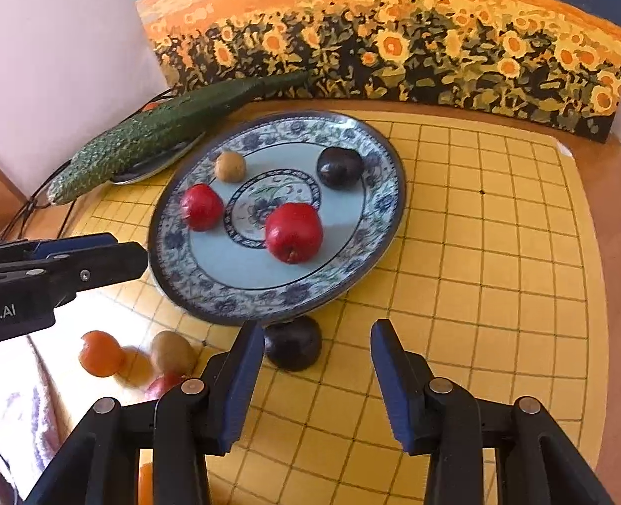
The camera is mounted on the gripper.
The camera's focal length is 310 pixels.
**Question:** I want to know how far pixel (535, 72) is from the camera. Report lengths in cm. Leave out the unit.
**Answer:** 16.7

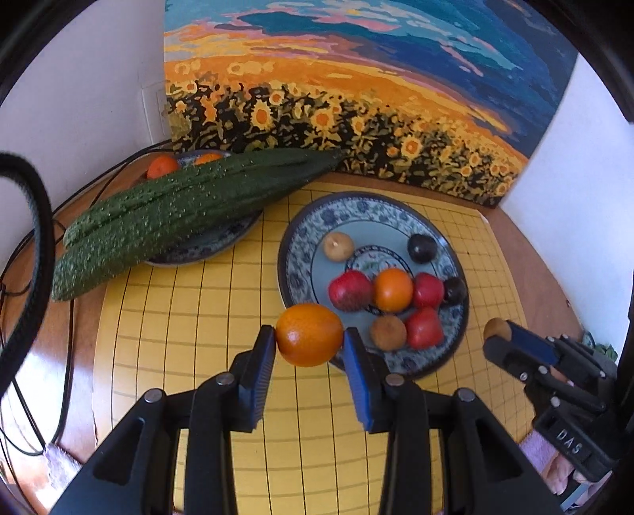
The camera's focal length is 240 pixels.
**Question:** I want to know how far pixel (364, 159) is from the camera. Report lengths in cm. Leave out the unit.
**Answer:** 25.8

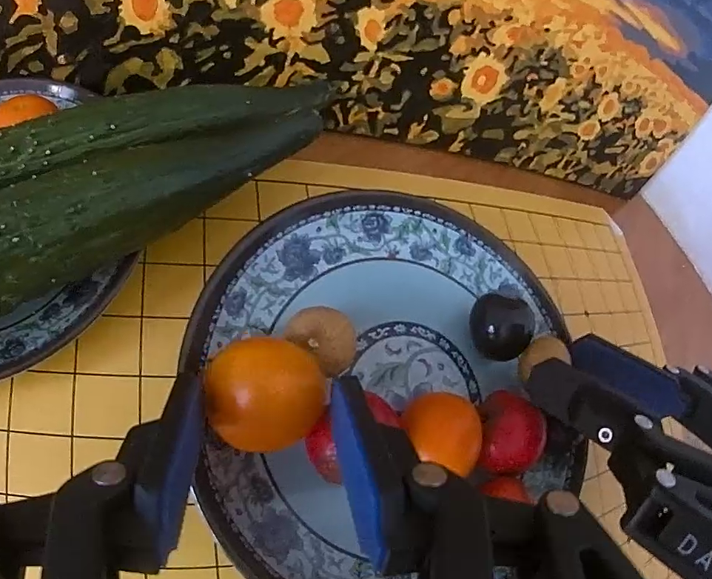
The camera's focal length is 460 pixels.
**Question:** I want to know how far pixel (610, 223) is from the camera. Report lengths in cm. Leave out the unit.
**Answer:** 30.5

